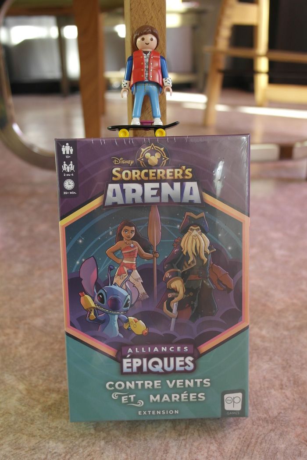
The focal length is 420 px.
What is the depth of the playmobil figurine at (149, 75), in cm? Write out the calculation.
Edge pixels: (142, 26), (139, 125)
Real size ~ 7.5 cm
Size in pixels = sqrt((142 - 139)**2 + (125 - 26)**2) = 99 px
Depth = focal length * real size / size in pixels = 420 * 7.5 / 99 = 31.8 cm
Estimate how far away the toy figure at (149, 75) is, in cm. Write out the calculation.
Edge pixels: (140, 26), (140, 125)
Real size ~ 7.5 cm
Size in pixels = 125 - 26 = 99 px
Depth = focal length * real size / size in pixels = 420 * 7.5 / 99 = 31.8 cm
